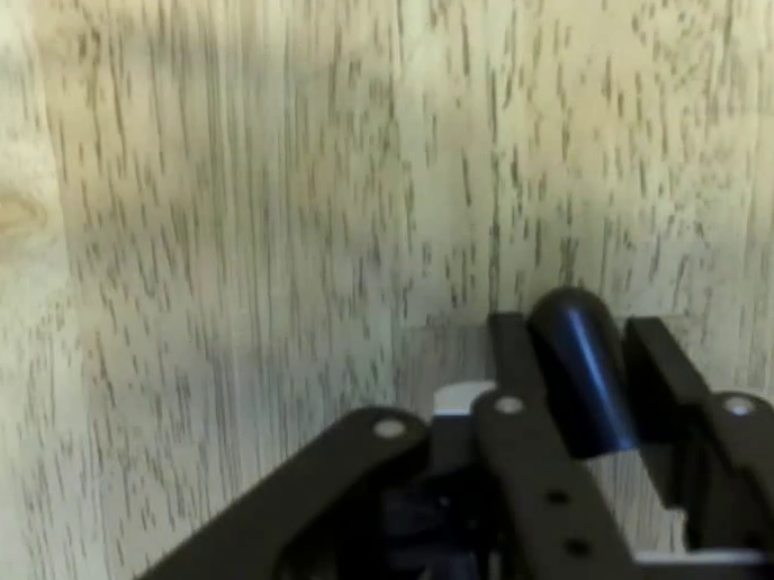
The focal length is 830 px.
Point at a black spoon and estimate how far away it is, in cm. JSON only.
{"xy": [588, 382], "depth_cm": 15.1}
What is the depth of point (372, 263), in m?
0.168
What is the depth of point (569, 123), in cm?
16.5
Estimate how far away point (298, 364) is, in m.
0.172
